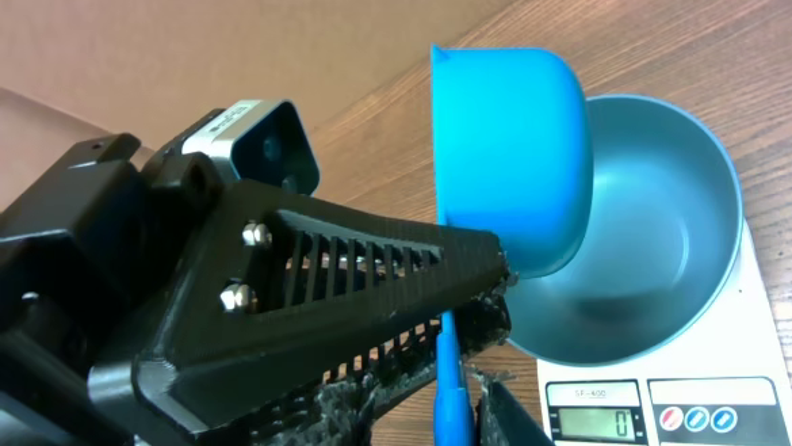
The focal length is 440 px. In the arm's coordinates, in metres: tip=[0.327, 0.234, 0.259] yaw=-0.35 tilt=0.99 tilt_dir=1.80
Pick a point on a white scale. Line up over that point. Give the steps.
White scale: pixel (681, 418)
Spot straight below the gripper: (683, 403)
Offset right in the picture ~ -0.003 m
Offset up in the picture ~ -0.010 m
Picture right, in the arm's axes = (cos(yaw), sin(yaw)) = (cos(-0.35), sin(-0.35)) = (0.939, -0.343)
Picture up, in the arm's axes = (-sin(yaw), cos(yaw)) = (0.343, 0.939)
Move = offset right * picture right + offset up * picture up = -0.003 * (0.939, -0.343) + (-0.010) * (0.343, 0.939) = (-0.006, -0.008) m
Goal = tip + move = (0.327, 0.234) + (-0.006, -0.008) = (0.321, 0.226) m
Length of the move = sqrt((-0.006)**2 + (-0.008)**2) = 0.010 m
Lined up before moving (within 0.02 m)? 0.010 < 0.02, so yes
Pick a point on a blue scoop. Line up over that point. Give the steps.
Blue scoop: pixel (512, 152)
Spot straight below the gripper: (683, 403)
Offset right in the picture ~ 0.015 m, after correcting for the viewing angle (in raw pixels, the point is left of the landing spot)
Offset up in the picture ~ 0.063 m
Picture right, in the arm's axes = (cos(yaw), sin(yaw)) = (cos(-0.35), sin(-0.35)) = (0.939, -0.343)
Picture up, in the arm's axes = (-sin(yaw), cos(yaw)) = (0.343, 0.939)
Move = offset right * picture right + offset up * picture up = 0.015 * (0.939, -0.343) + 0.063 * (0.343, 0.939) = (0.036, 0.054) m
Goal = tip + move = (0.327, 0.234) + (0.036, 0.054) = (0.363, 0.288) m
Length of the move = sqrt(0.036**2 + 0.054**2) = 0.065 m
Lined up before moving (within 0.02 m)? 0.065 >= 0.02, so no
